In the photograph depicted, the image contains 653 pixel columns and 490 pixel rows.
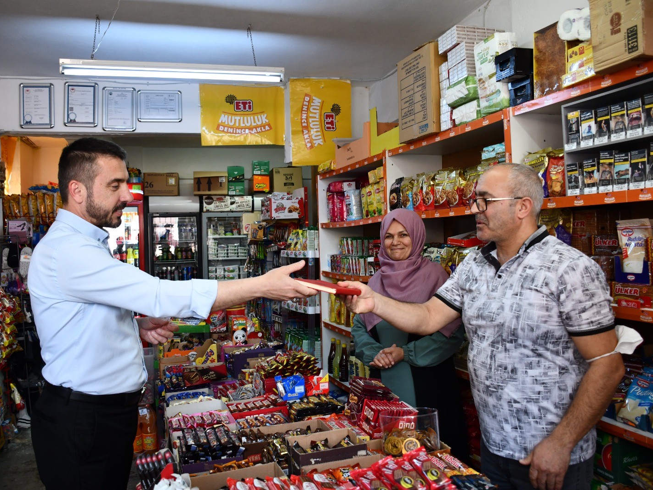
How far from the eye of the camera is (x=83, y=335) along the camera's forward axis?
81.0 inches

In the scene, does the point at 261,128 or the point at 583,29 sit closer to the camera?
the point at 583,29

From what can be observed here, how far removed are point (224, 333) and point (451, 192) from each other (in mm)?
3870

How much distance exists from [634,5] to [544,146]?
0.94 m

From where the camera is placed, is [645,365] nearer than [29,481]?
Yes

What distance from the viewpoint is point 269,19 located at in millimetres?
4728

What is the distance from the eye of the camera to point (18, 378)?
6390mm

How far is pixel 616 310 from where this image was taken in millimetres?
2365

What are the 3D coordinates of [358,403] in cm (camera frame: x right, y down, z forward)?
(16, 77, 244)

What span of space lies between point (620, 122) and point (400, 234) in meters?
1.47

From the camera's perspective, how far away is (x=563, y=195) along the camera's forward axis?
2617mm

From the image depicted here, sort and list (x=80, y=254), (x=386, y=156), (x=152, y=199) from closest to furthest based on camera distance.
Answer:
(x=80, y=254) → (x=386, y=156) → (x=152, y=199)

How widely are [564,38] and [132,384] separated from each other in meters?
2.64

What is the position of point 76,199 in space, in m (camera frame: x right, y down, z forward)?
(-1.12, -0.21, 2.21)

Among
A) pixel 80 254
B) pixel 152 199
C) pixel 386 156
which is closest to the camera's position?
pixel 80 254

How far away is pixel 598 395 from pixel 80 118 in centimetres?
606

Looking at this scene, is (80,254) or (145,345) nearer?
(80,254)

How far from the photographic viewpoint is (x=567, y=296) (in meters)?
2.06

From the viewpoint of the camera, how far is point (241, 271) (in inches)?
367

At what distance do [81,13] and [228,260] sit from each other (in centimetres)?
553

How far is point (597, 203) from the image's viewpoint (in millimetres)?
2360

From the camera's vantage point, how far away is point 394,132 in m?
4.16

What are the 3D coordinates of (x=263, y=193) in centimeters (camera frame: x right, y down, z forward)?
(-118, -96, 930)
